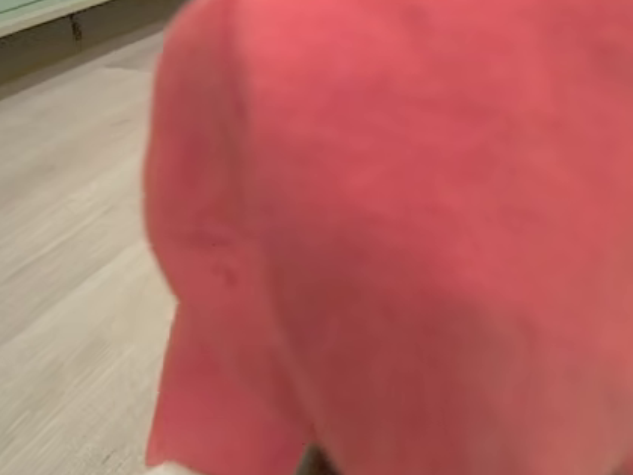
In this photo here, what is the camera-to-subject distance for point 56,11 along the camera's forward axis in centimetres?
167.8

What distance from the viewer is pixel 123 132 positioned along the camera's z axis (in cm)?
153.7

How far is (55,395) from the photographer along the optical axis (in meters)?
0.91

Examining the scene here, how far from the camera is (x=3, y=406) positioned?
899 millimetres

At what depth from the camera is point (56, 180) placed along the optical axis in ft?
4.45

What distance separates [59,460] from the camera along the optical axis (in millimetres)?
826

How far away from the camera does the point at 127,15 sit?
225.0 cm

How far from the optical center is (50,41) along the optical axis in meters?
2.04
